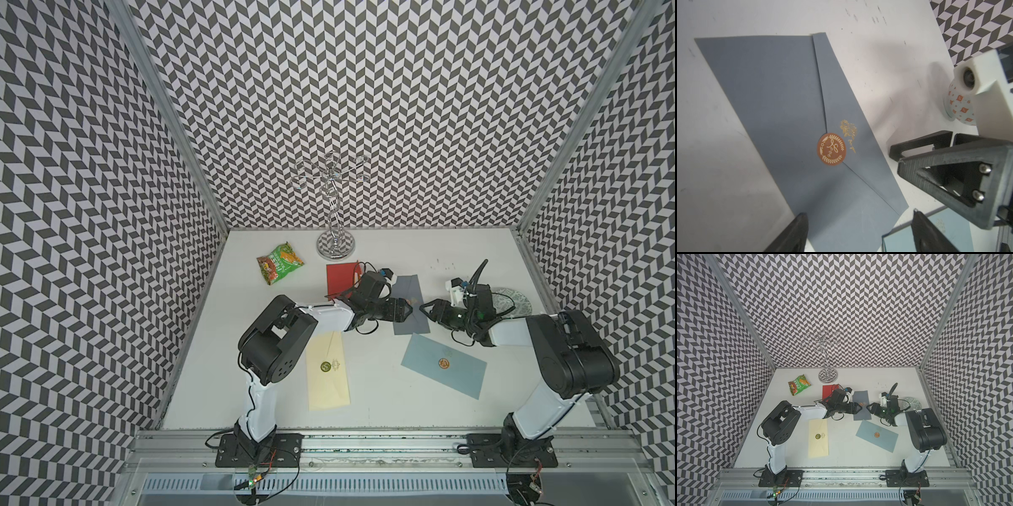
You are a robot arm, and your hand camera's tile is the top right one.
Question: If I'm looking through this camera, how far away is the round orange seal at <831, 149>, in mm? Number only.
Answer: 144

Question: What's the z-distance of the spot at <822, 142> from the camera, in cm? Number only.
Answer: 14.1

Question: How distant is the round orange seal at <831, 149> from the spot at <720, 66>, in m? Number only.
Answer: 0.108

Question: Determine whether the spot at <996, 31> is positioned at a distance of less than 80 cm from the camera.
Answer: Yes.

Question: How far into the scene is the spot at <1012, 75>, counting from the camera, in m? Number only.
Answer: 0.114

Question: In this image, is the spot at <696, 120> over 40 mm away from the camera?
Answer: Yes.

